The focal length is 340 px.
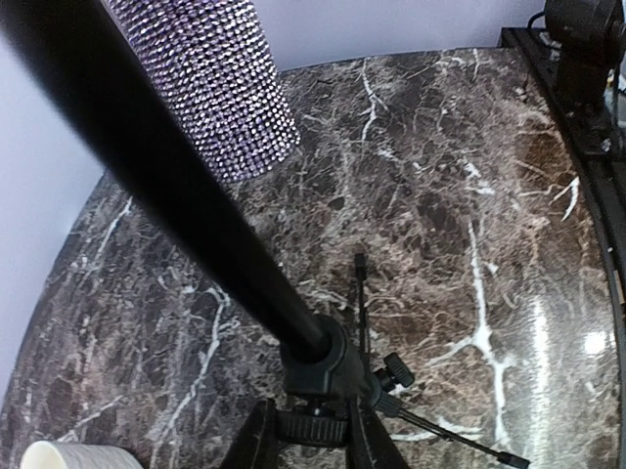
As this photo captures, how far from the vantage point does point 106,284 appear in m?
0.367

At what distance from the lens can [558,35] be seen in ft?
0.726

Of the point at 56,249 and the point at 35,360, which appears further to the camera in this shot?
the point at 56,249

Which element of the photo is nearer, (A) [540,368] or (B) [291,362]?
(B) [291,362]

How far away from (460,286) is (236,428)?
204 mm

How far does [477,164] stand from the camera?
0.946 ft

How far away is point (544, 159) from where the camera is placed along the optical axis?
0.265 meters

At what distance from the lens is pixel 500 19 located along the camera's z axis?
1.311 feet

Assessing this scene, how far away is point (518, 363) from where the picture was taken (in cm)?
18.8

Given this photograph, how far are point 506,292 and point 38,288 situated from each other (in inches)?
25.24

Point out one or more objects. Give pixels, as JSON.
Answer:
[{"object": "stand", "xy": [318, 357]}]

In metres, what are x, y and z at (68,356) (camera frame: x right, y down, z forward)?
(-0.290, 0.148, 0.324)

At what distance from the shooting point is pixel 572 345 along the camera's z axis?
17.7cm

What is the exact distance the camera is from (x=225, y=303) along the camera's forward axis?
29.6 cm

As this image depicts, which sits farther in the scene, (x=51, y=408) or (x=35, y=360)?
(x=35, y=360)

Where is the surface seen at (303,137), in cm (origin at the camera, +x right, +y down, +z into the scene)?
(-0.1, -11.8, 39.0)

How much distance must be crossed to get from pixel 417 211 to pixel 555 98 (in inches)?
9.24

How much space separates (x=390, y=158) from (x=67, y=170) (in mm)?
546
